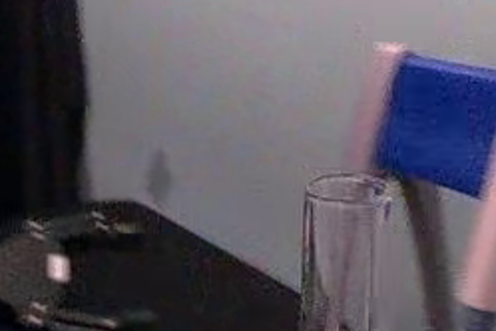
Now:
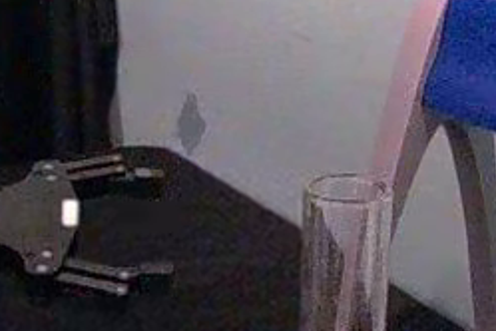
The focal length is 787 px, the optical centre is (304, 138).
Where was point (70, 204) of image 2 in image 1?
[59, 260]
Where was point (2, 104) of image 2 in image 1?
out of view
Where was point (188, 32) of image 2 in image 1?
[156, 92]
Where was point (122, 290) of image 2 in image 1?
out of view
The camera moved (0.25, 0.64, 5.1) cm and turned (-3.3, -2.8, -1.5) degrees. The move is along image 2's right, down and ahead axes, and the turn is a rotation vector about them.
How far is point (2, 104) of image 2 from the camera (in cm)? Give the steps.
Match in image 1: out of view, so can't triangulate
Depth ≈ 101.8 cm
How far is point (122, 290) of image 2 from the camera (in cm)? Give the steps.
Match in image 1: out of view, so can't triangulate
Depth ≈ 40.8 cm
